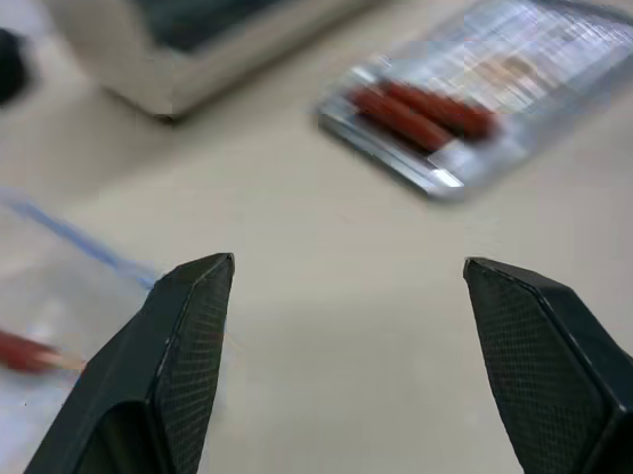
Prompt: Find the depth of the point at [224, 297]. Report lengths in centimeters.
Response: 9.5 cm

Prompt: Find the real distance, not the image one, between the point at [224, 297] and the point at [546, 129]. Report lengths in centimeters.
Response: 25.4 cm

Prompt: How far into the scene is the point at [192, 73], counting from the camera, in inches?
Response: 13.2 in

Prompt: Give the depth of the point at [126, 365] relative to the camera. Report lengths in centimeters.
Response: 6.2 cm

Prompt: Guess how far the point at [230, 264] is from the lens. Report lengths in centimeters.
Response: 10.1 cm

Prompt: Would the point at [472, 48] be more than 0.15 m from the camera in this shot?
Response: yes

